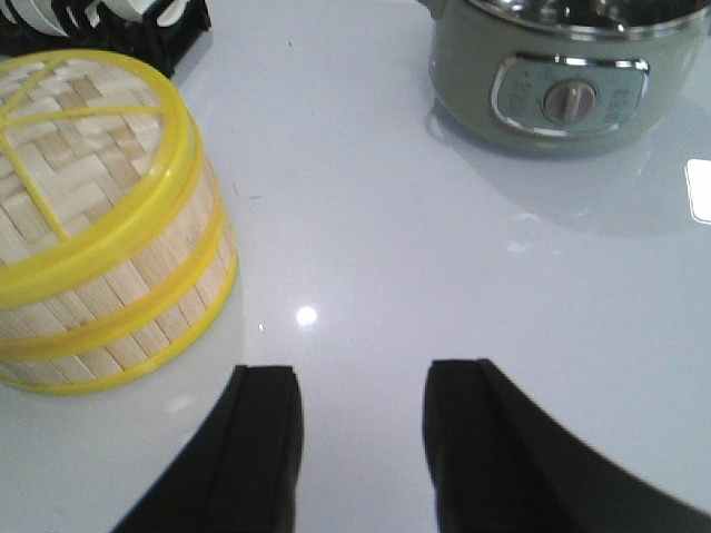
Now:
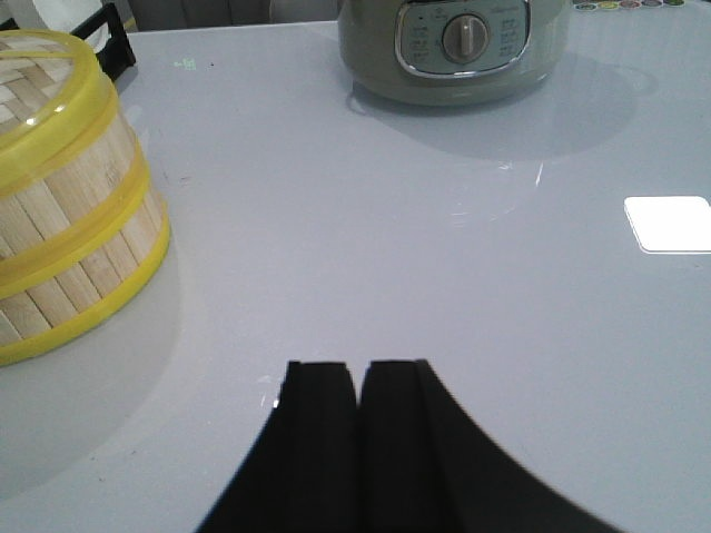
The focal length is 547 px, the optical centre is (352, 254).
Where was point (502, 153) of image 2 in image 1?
[581, 224]
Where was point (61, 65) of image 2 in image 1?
[151, 125]
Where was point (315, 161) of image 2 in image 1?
[385, 199]
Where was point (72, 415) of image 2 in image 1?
[139, 464]
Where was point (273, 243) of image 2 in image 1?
[334, 297]
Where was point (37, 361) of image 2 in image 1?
[108, 395]
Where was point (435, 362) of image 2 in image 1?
hidden
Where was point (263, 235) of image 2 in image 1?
[325, 285]
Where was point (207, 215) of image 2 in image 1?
[273, 249]
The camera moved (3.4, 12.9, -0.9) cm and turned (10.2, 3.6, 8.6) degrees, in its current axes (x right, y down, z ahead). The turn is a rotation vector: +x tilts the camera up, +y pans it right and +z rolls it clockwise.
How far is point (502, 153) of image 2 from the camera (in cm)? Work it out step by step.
In image 1: (581, 224)
Lens distortion: small
Without the rotation = (581, 224) rotated by (-10.2, -3.6, -8.6) degrees = (542, 290)
Disparity in y = 290 - 153 = 137 px
Pixels from centre = 290 - 254 = 36 px
Depth = (focal length × move down - pixels from centre × move ahead) / disparity = (547 × 12.9 - 36 × (-0.9)) / 137 = (7056.3 - (-32.4)) / 137 = 7088.7 / 137 = 51.7 cm
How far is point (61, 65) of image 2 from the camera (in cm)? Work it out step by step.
In image 1: (151, 125)
Lens distortion: small
Without the rotation = (151, 125) rotated by (-10.2, -3.6, -8.6) degrees = (106, 256)
Disparity in y = 256 - 65 = 191 px
Pixels from centre = 256 - 254 = 2 px
Depth = (focal length × move down - pixels from centre × move ahead) / disparity = (547 × 12.9 - 2 × (-0.9)) / 191 = (7056.3 - (-1.8)) / 191 = 7058.1 / 191 = 37.0 cm
